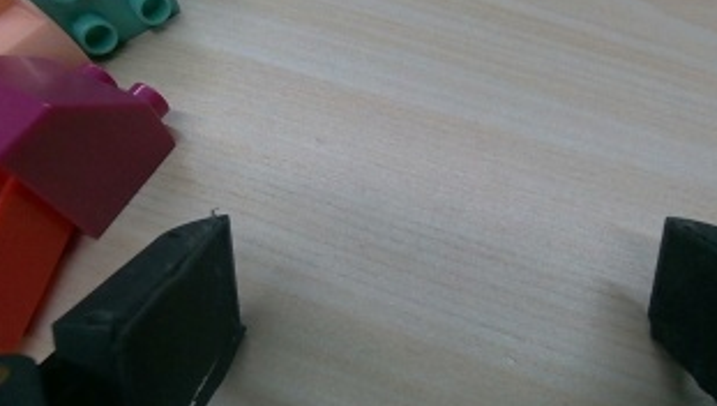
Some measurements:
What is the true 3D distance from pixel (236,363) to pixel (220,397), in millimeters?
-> 7 mm
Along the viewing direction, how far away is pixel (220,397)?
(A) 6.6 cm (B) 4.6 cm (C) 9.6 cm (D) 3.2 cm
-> C
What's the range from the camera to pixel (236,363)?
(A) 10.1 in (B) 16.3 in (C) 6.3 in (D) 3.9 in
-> D
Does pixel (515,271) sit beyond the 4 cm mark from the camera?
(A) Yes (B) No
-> A
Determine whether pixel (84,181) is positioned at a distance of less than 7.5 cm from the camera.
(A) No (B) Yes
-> A
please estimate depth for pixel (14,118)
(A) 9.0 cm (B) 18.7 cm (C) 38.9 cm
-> A
